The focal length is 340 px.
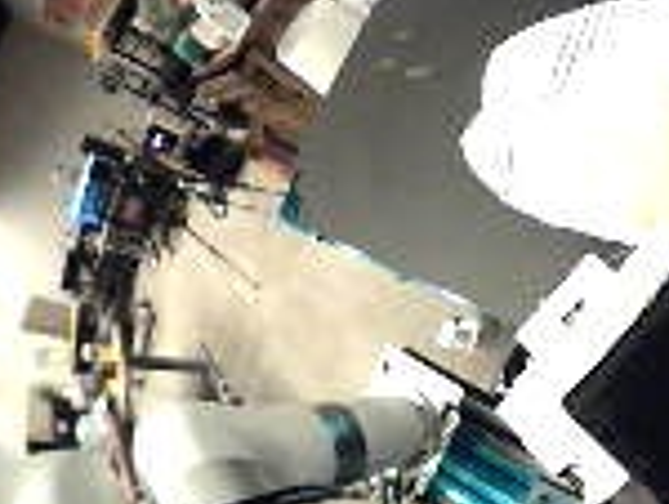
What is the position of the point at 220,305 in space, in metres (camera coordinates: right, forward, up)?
(-0.907, 2.713, -0.419)

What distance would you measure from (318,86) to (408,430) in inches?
46.58

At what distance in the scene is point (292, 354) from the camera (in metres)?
1.878

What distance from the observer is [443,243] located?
372 mm

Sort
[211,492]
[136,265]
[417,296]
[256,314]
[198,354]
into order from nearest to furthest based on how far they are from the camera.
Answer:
[211,492], [417,296], [256,314], [198,354], [136,265]

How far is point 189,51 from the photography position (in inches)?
55.85

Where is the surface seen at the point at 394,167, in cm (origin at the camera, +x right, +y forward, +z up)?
(8.1, 46.2, 11.9)

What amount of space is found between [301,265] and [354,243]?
1.533 metres

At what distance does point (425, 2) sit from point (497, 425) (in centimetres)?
70.0

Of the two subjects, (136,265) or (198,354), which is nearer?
(198,354)

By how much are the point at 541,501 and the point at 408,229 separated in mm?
362

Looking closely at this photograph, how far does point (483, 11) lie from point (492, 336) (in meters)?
0.985

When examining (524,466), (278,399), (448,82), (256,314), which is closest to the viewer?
(524,466)

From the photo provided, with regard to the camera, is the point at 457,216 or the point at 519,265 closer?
the point at 519,265

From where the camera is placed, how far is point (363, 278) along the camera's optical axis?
159.2 cm

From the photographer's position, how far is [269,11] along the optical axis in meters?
1.117

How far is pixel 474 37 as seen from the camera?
0.407 metres

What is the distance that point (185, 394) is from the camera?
9.935 ft

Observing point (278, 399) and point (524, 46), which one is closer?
point (524, 46)

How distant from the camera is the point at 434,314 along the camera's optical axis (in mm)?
1255

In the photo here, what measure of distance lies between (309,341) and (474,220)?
1.546m

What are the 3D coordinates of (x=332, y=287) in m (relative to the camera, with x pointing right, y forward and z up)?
(-0.015, 1.744, -0.181)

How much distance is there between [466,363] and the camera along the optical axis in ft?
3.632
